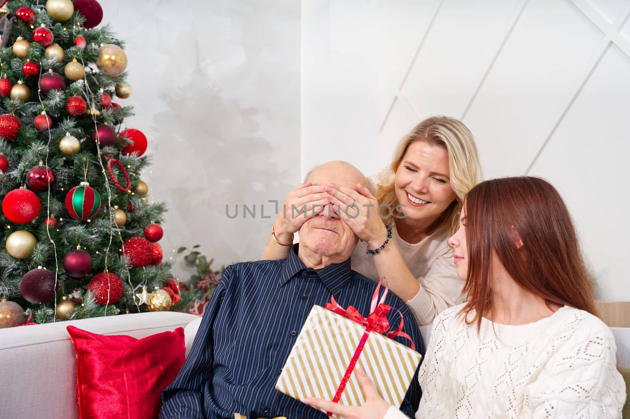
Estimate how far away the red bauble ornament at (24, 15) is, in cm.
231.4
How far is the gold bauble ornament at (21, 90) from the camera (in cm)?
230.1
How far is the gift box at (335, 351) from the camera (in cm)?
121.5
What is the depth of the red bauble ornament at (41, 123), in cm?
230.7
